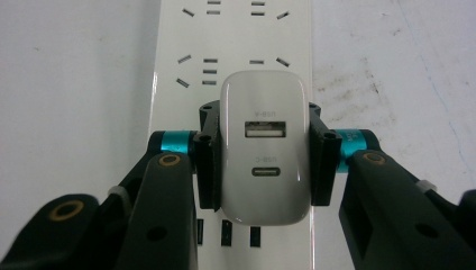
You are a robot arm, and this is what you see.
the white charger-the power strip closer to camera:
The white charger
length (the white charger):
6 cm
